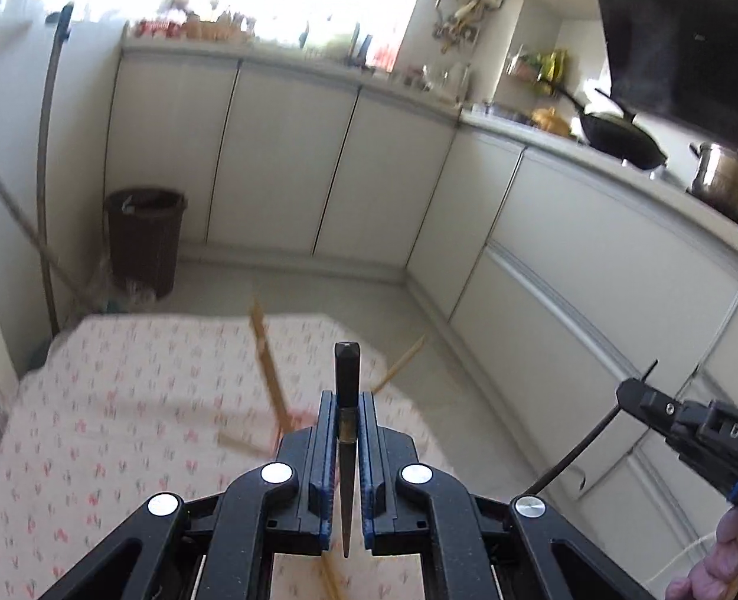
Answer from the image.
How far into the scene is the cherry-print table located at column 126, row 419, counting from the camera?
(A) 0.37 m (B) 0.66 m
A
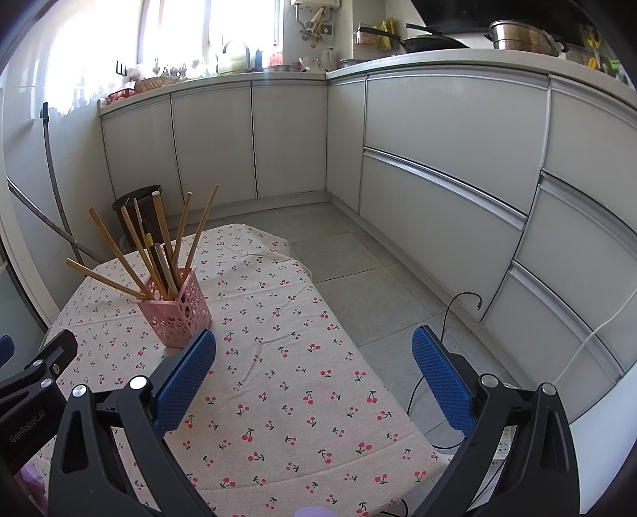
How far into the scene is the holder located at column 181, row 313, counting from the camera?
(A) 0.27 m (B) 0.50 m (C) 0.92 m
A
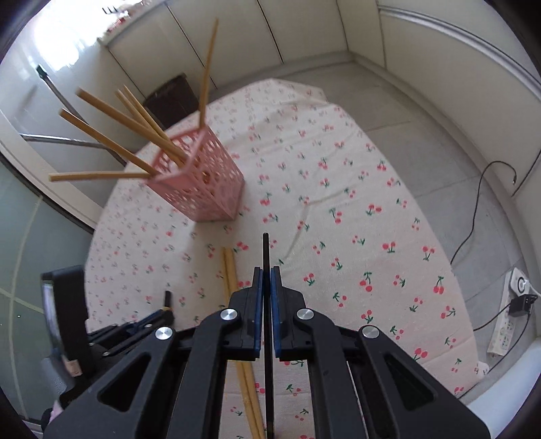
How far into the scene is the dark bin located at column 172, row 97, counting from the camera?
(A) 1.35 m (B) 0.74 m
B
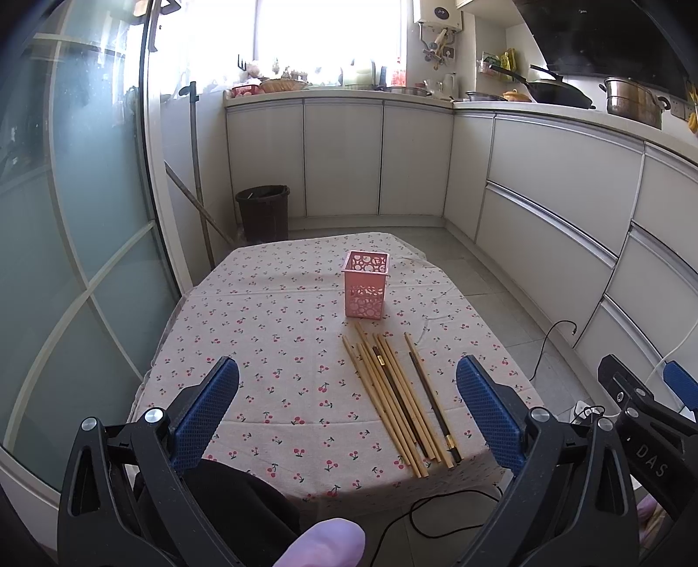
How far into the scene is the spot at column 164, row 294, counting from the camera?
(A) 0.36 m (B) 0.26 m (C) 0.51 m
C
